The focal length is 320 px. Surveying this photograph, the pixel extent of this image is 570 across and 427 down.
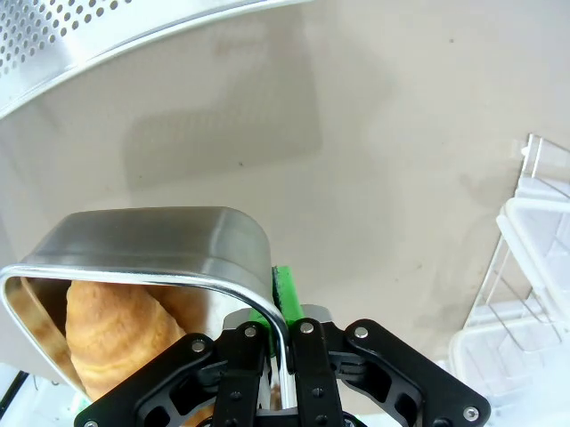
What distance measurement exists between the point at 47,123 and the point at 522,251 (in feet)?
1.279

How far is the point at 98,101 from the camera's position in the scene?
0.219 metres

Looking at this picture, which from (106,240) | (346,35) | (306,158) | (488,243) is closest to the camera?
(106,240)

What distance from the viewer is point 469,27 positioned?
0.194 metres

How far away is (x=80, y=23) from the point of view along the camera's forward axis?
19.0 cm

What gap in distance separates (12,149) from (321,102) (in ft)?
0.980

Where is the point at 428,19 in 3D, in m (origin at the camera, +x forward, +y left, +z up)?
(0.194, -0.105, 0.149)

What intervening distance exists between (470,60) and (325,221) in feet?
0.588

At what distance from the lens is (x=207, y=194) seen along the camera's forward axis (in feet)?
0.829

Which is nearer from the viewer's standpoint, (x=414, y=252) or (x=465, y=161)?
(x=465, y=161)

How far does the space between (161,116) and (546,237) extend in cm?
39.4

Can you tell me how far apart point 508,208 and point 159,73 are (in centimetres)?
28.3

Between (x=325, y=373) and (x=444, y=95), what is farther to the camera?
(x=444, y=95)

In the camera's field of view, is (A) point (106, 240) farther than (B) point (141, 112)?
No

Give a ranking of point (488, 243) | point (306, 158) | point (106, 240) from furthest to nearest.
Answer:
point (488, 243), point (306, 158), point (106, 240)

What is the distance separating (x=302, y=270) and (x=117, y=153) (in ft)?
0.620

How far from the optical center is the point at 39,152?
235mm

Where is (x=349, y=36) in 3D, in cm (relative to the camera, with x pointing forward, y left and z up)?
(20.2, -4.3, 12.9)

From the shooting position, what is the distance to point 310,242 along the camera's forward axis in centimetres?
27.3

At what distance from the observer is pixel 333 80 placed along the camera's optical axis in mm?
216

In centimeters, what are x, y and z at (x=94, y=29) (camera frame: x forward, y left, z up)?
(19.4, 15.4, 15.1)

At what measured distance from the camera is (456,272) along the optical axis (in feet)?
0.951

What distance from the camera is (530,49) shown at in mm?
196
